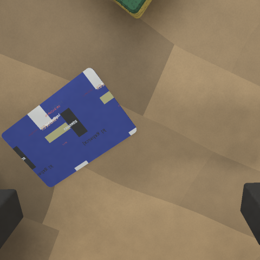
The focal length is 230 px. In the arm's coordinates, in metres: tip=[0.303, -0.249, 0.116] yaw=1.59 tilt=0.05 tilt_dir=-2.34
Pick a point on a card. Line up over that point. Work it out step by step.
Card: at (70, 129)
Going straight down, the gripper lands at: (140, 149)
Offset right in the picture ≈ -0.050 m
Offset up in the picture ≈ 0.017 m
Picture right, in the arm's axes = (cos(yaw), sin(yaw)) = (cos(1.59), sin(1.59)) = (-0.019, 1.000)
Picture up, in the arm's axes = (-sin(yaw), cos(yaw)) = (-1.000, -0.019)
Move = offset right × picture right + offset up × picture up = -0.050 × (-0.019, 1.000) + 0.017 × (-1.000, -0.019) = (-0.016, -0.050) m
Goal = tip + move = (0.303, -0.249) + (-0.016, -0.050) = (0.287, -0.299) m
Length of the move = √((-0.016)² + (-0.050)²) = 0.052 m
Lined up before moving (within 0.02 m)? 0.052 ≥ 0.02, so no
